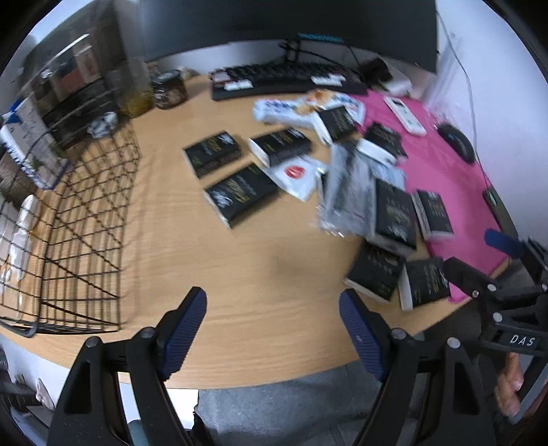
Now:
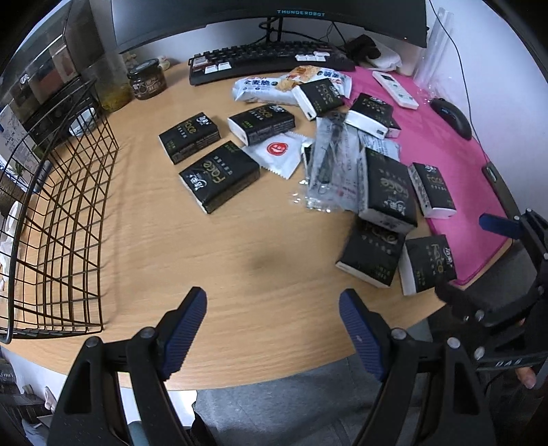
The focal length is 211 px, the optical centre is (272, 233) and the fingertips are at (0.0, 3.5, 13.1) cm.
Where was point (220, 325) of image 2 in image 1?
[235, 331]
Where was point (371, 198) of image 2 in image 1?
[378, 224]
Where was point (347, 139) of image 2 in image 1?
[358, 167]
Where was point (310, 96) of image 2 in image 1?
[326, 123]
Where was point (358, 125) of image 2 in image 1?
[369, 154]
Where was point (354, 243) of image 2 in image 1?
[361, 263]
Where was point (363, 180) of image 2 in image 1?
[372, 207]
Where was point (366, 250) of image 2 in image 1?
[370, 269]
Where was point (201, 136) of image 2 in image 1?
[224, 154]
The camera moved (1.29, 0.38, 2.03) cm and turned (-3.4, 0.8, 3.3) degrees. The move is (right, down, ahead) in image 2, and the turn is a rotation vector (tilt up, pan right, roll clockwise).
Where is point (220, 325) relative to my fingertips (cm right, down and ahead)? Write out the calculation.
Match in image 1: (235, 331)
Lens distortion: too large to triangulate
Depth ≈ 14.9 cm
Right of the camera ≈ -4.0 cm
Down from the camera ≈ 7.1 cm
From the fingertips = (right, down, depth) - fingertips = (-4.0, 7.1, 14.9) - (0.0, 3.5, 13.1) = (-4.0, 3.6, 1.8) cm
If I closed now, would that point be between the fingertips? no
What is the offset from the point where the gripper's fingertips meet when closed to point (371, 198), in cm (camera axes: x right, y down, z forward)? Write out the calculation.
Match in image 1: (378, 224)
Lens distortion: small
Corrected for the turn = (378, 224) rotated by (3.4, -0.8, -3.3) degrees = (374, 206)
Parallax in y = 206 - 198 = 8 px, too small to triangulate
Depth ≈ 13.8 cm
Right of the camera ≈ 7.1 cm
Down from the camera ≈ -2.5 cm
From the fingertips = (right, down, depth) - fingertips = (7.1, -2.5, 13.8) - (0.0, 3.5, 13.1) = (7.1, -6.0, 0.7) cm
If I closed now, would that point be between the fingertips? no
